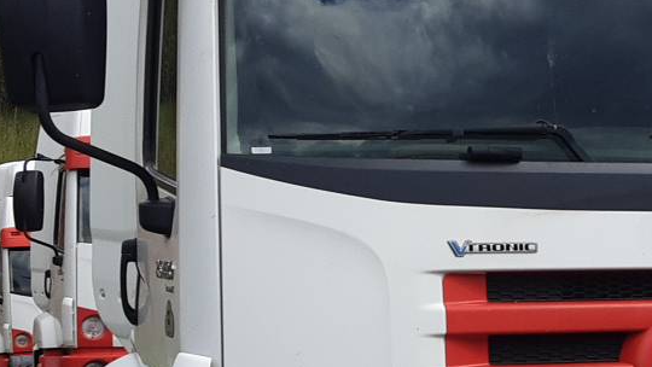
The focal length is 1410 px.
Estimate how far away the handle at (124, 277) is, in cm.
410.0
